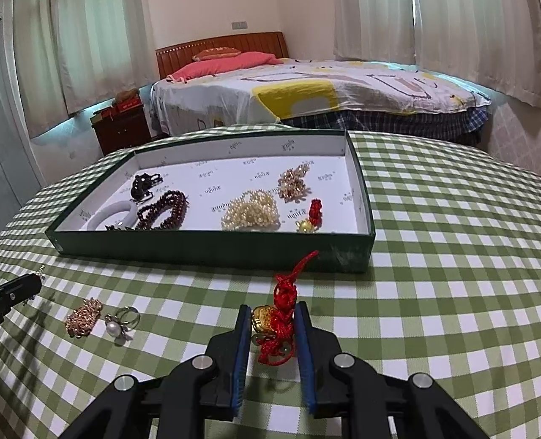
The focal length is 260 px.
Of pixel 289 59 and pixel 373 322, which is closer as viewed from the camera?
pixel 373 322

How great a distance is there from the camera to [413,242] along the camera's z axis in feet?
0.62

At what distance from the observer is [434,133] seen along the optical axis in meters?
0.86

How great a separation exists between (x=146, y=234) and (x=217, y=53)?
2281 millimetres

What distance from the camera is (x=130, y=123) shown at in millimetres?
1808

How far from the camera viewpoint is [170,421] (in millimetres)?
43

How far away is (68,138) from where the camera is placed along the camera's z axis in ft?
5.91

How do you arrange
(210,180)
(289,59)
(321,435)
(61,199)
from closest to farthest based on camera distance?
1. (321,435)
2. (210,180)
3. (61,199)
4. (289,59)

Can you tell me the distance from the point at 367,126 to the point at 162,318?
703mm

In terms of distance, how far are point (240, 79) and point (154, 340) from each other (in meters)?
0.80

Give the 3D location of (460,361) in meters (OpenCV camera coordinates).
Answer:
(0.111, 0.078, 0.103)

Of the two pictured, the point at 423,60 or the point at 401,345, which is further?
the point at 423,60

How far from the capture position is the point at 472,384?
8.8 centimetres

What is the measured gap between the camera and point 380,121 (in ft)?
2.27

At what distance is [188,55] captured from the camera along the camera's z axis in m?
2.02

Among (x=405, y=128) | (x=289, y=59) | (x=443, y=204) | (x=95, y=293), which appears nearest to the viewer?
(x=95, y=293)

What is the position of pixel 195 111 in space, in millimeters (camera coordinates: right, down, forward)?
(-276, -408, 877)

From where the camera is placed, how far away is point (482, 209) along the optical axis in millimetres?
214

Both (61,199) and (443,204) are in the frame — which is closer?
(443,204)

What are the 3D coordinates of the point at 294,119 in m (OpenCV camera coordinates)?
(0.055, -0.233, 0.570)

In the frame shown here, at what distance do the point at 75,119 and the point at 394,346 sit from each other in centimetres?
268.5

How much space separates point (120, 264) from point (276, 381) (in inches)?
6.75

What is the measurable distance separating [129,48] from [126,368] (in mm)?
2552
